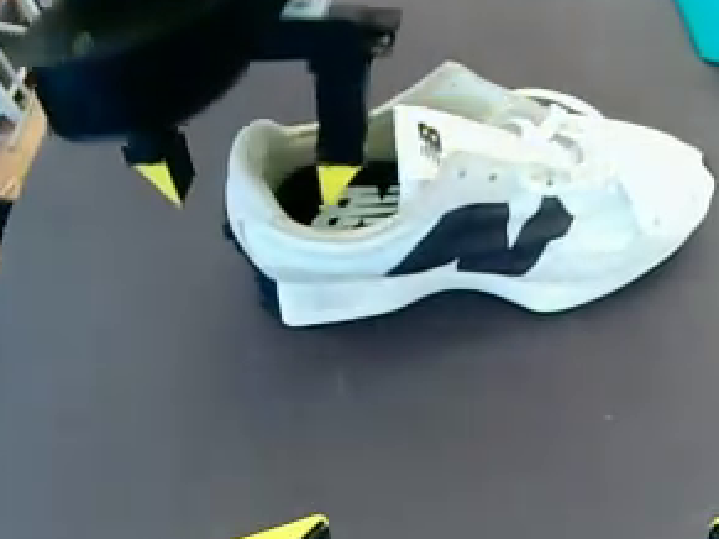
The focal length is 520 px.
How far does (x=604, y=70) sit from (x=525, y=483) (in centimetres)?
33.4

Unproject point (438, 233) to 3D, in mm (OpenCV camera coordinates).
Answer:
(37, -17, 243)

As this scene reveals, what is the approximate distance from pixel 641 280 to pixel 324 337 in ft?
0.669

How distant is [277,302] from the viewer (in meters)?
0.318

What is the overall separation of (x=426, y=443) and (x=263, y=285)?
0.452 feet

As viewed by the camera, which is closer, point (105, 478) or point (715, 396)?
point (715, 396)

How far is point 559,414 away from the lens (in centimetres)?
27.1

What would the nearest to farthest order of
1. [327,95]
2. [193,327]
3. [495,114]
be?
[327,95] → [495,114] → [193,327]

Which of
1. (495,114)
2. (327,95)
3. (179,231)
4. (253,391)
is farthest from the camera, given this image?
(179,231)

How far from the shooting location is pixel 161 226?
1.228 feet

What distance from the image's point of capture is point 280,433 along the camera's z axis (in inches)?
11.59

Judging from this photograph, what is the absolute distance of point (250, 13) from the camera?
118 mm

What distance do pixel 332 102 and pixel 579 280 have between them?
174 mm

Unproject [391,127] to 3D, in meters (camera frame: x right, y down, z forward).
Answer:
(0.014, -0.075, 0.270)

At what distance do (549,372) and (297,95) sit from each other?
0.288 m

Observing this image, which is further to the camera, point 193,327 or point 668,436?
point 193,327

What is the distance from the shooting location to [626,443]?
257mm

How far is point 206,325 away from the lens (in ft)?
1.092

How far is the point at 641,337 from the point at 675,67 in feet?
0.875

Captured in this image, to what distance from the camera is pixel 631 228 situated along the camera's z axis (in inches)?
10.06

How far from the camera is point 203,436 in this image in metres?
0.302

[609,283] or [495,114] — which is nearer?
[495,114]

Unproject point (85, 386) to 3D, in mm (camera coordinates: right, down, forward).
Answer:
(-203, 72, 331)
